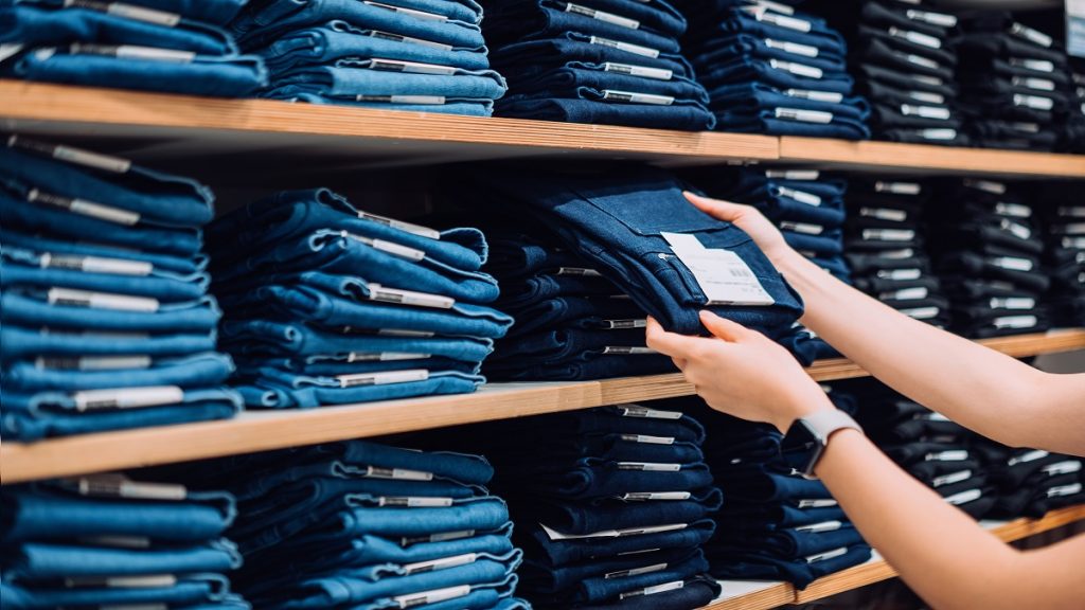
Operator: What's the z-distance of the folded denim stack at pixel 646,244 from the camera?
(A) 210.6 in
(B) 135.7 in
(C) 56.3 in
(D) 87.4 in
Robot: (C)
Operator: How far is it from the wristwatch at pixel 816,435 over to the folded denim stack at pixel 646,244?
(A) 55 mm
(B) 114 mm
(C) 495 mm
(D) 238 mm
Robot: (D)
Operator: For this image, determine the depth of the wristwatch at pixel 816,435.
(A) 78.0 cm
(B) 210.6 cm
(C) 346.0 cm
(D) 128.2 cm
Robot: (D)
